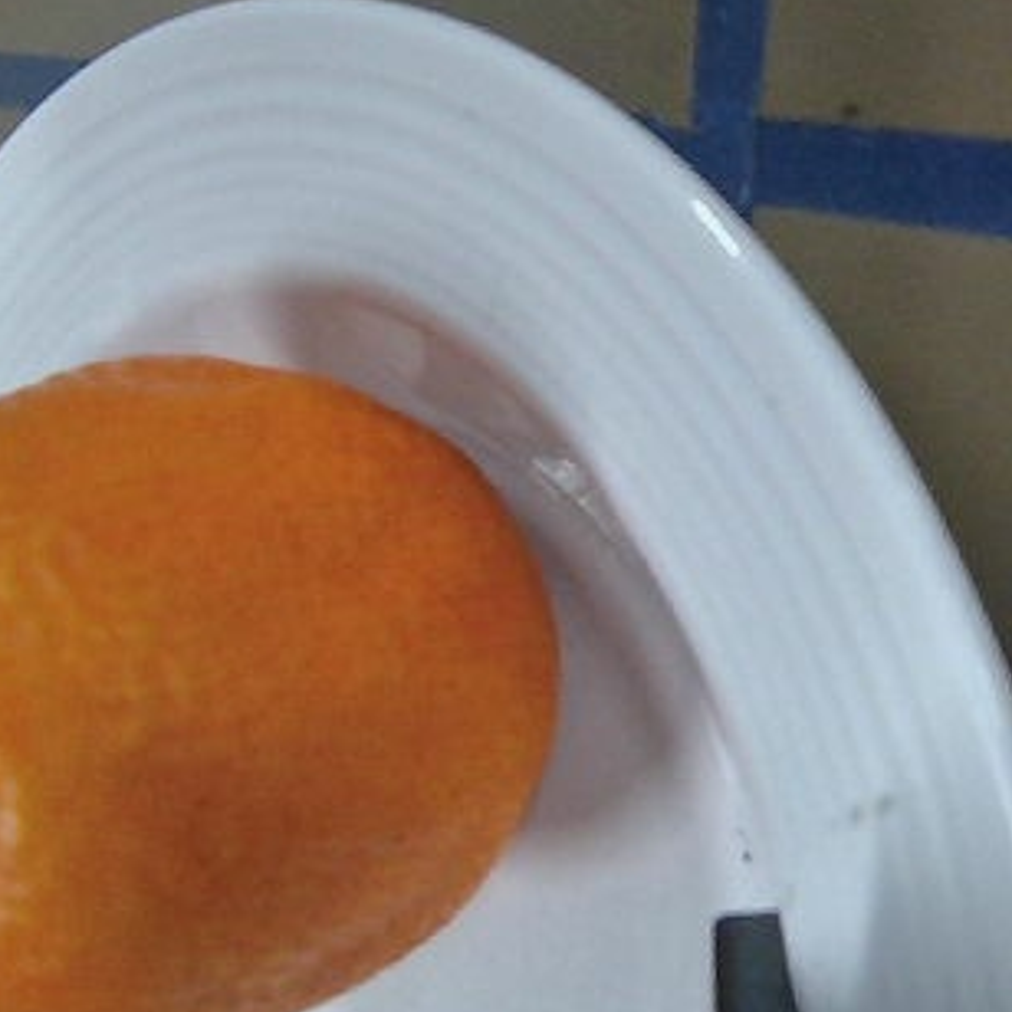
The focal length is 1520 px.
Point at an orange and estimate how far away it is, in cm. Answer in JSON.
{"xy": [179, 652], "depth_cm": 14.2}
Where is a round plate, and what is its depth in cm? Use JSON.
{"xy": [340, 185], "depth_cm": 15.9}
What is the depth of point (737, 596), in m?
0.135
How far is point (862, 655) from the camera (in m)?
0.126
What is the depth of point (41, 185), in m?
0.193
